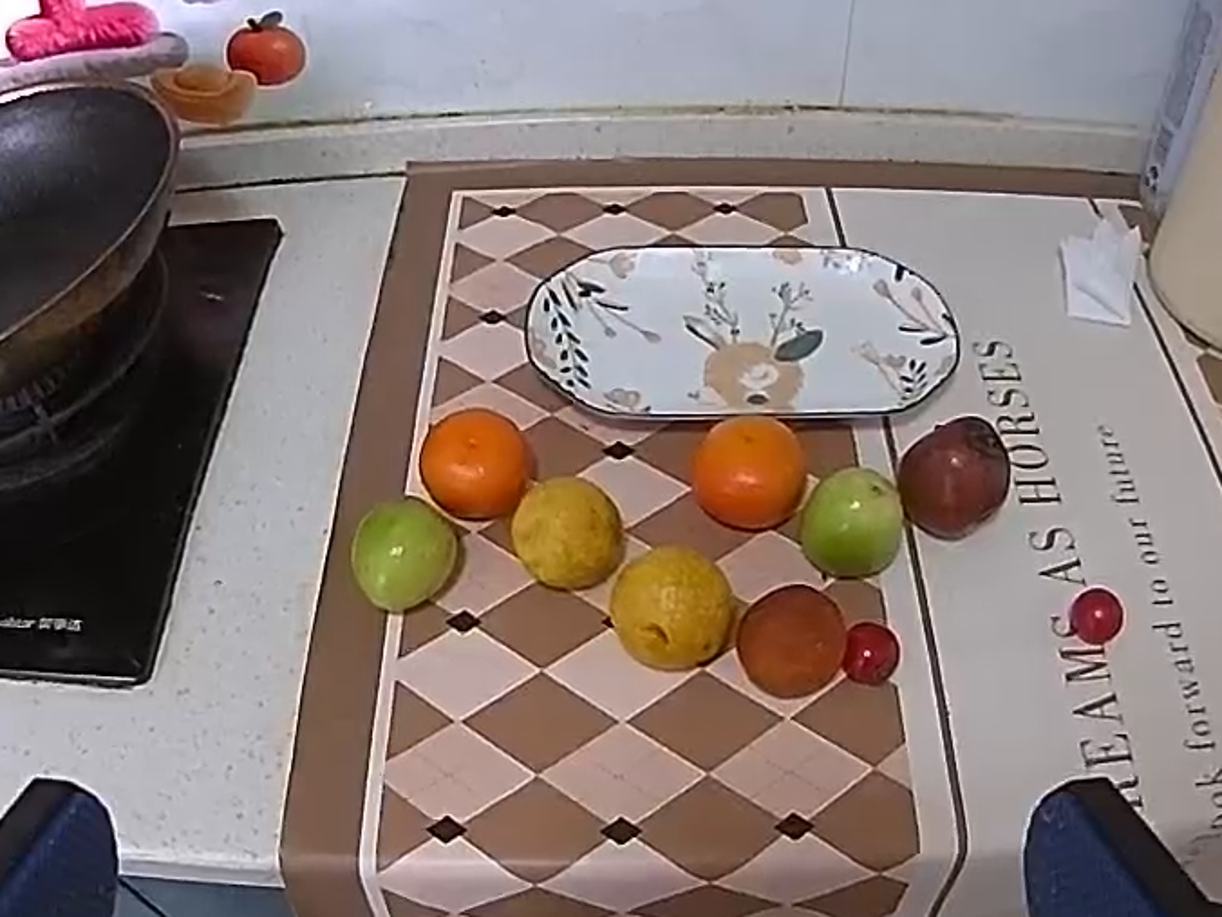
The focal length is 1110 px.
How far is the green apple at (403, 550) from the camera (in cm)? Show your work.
Actual size ≈ 5.7 cm
Edges: (364, 591), (440, 514)
Size in pixels = √((440 − 364)² + (591 − 514)²) = 108 px
Distance = focal length × actual size ÷ size in pixels = 1110 × 5.7 ÷ 108 = 58.6 cm
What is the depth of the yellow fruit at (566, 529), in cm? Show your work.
Actual size ≈ 5.9 cm
Edges: (566, 476), (566, 588)
Size in pixels = 588 − 476 = 112 px
Distance = focal length × actual size ÷ size in pixels = 1110 × 5.9 ÷ 112 = 58.5 cm
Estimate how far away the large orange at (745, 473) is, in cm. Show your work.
Actual size ≈ 6.4 cm
Edges: (691, 473), (807, 473)
Size in pixels = 807 − 691 = 116 px
Distance = focal length × actual size ÷ size in pixels = 1110 × 6.4 ÷ 116 = 61.2 cm
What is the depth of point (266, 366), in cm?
72.8
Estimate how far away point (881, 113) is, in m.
0.829
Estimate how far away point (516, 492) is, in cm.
62.1
